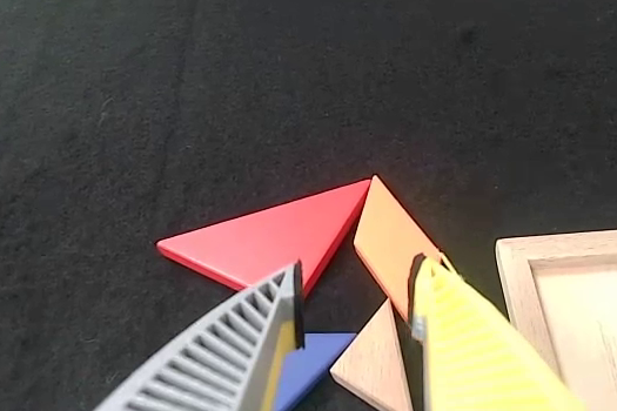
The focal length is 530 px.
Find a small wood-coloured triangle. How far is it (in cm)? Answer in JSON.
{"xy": [377, 370], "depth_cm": 17.8}
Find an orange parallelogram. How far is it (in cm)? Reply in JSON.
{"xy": [391, 243], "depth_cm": 20.5}
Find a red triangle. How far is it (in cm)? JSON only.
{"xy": [266, 243], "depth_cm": 21.0}
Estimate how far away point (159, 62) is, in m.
0.309
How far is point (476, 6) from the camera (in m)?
0.305
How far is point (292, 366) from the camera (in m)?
0.181
